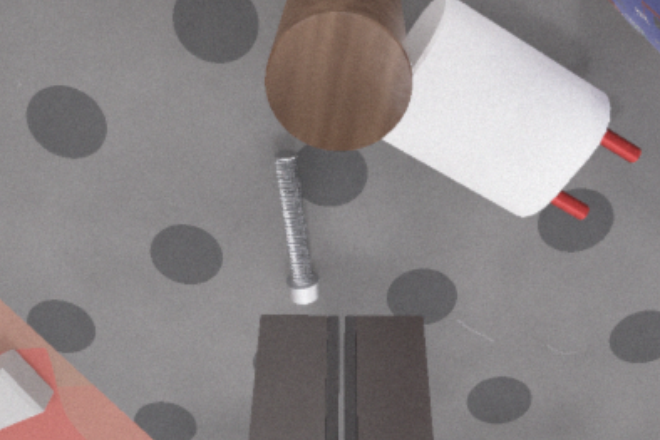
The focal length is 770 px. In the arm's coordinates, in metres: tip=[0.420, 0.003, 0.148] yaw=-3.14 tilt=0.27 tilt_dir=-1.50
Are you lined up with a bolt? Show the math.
Bolt: at (295, 231)
Spot straight below the gripper: (348, 158)
Error right in the picture ≈ -0.014 m
Error up in the picture ≈ -0.019 m
Picture right, in the arm's axes = (cos(yaw), sin(yaw)) = (cos(-3.14), sin(-3.14)) = (-1.000, -0.002)
Picture up, in the arm's axes = (-sin(yaw), cos(yaw)) = (0.002, -1.000)
Move = error right × picture right + error up × picture up = -0.014 × (-1.000, -0.002) + (-0.019) × (0.002, -1.000) = (0.014, 0.019) m
New position = tip + move = (0.420, 0.003) + (0.014, 0.019) = (0.434, 0.022) m
Length of the move = √(0.014² + 0.019²) = 0.024 m
Lined up (within 0.02 m)? 0.024 ≥ 0.02, so no
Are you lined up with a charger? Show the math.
Charger: at (500, 112)
Spot straight below the gripper: (348, 158)
Error right in the picture ≈ 0.033 m
Error up in the picture ≈ 0.024 m
Picture right, in the arm's axes = (cos(yaw), sin(yaw)) = (cos(-3.14), sin(-3.14)) = (-1.000, -0.002)
Picture up, in the arm's axes = (-sin(yaw), cos(yaw)) = (0.002, -1.000)
Move = error right × picture right + error up × picture up = 0.033 × (-1.000, -0.002) + 0.024 × (0.002, -1.000) = (-0.033, -0.024) m
New position = tip + move = (0.420, 0.003) + (-0.033, -0.024) = (0.387, -0.021) m
Length of the move = √((-0.033)² + (-0.024)²) = 0.041 m
Lined up (within 0.02 m)? 0.041 ≥ 0.02, so no
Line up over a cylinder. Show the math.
Cylinder: at (340, 52)
Spot straight below the gripper: (348, 158)
Error right in the picture ≈ -0.001 m
Error up in the picture ≈ 0.048 m
Picture right, in the arm's axes = (cos(yaw), sin(yaw)) = (cos(-3.14), sin(-3.14)) = (-1.000, -0.002)
Picture up, in the arm's axes = (-sin(yaw), cos(yaw)) = (0.002, -1.000)
Move = error right × picture right + error up × picture up = -0.001 × (-1.000, -0.002) + 0.048 × (0.002, -1.000) = (0.001, -0.048) m
New position = tip + move = (0.420, 0.003) + (0.001, -0.048) = (0.421, -0.045) m
Length of the move = √(0.001² + (-0.048)²) = 0.048 m
Lined up already (within 0.02 m)? 0.048 ≥ 0.02, so no
